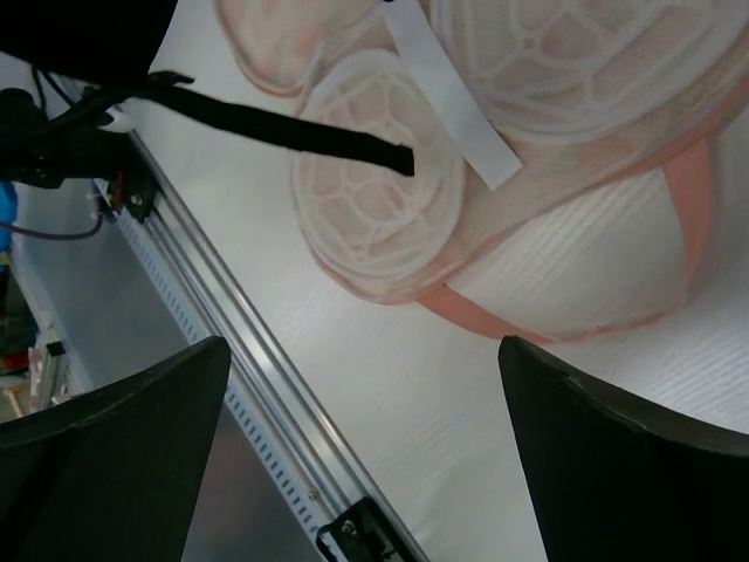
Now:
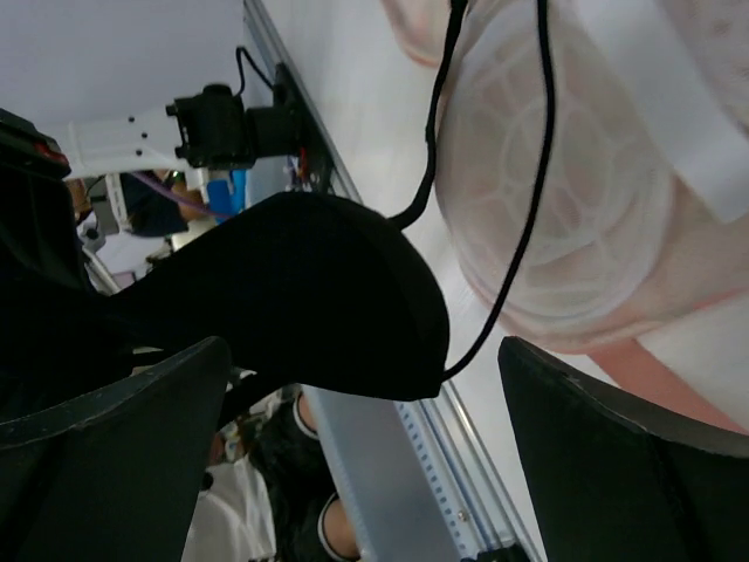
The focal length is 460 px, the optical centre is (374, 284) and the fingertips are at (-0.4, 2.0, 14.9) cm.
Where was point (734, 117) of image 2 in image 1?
[493, 125]
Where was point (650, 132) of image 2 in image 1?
[450, 136]
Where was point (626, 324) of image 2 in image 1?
[440, 269]
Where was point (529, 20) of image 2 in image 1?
[368, 65]
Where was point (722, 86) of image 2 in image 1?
[486, 109]
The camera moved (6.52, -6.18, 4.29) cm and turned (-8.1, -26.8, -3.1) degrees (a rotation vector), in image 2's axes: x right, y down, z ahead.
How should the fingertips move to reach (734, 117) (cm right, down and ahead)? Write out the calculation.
Same point in image 1: (493, 125)
Lens distortion: small
With the camera's turn undone = (493, 125) rotated by (8.1, 26.8, 3.1) degrees = (817, -1)
Shift in y = -1 − 117 = -118 px
Pixels from centre = -1 − 284 = -285 px
Depth = (focal length × move down − pixels from centre × move ahead) / shift = (460 × (-6.18) − (-285) × 4.29) / (-118) = (-2842.8 − (-1222.65)) / (-118) = -1620.15 / (-118) = 13.7 cm
Right of the camera ≈ 10.9 cm
Down from the camera ≈ -5.1 cm
Offset = (right, down, depth) − fingertips = (10.9, -5.1, 13.7) − (-0.4, 2.0, 14.9) = (11.3, -7.1, -1.2) cm
Between the fingers? no
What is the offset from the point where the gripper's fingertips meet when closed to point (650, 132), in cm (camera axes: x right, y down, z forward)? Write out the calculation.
Same point in image 1: (450, 136)
Lens distortion: small
With the camera's turn undone = (450, 136) rotated by (8.1, 26.8, 3.1) degrees = (740, 26)
Shift in y = 26 − 132 = -106 px
Pixels from centre = 26 − 284 = -258 px
Depth = (focal length × move down − pixels from centre × move ahead) / shift = (460 × (-6.18) − (-258) × 4.29) / (-106) = (-2842.8 − (-1106.82)) / (-106) = -1735.98 / (-106) = 16.4 cm
Right of the camera ≈ 10.0 cm
Down from the camera ≈ -5.5 cm
Offset = (right, down, depth) − fingertips = (10.0, -5.5, 16.4) − (-0.4, 2.0, 14.9) = (10.4, -7.5, 1.5) cm
Between the fingers? no
